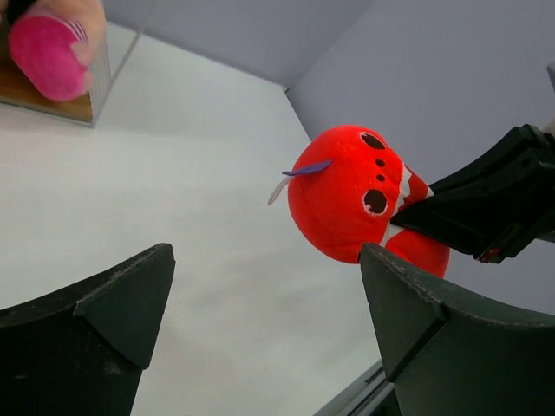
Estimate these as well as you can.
- Starting at the middle of the photo, does the path to the pink toy at <55, 41> head away from or towards the left border?
- towards
- If the robot grabbed at the view's centre and missed the wooden board at <18, 91>, on which side of the wooden board at <18, 91> did that attempt land, right or left?
- right
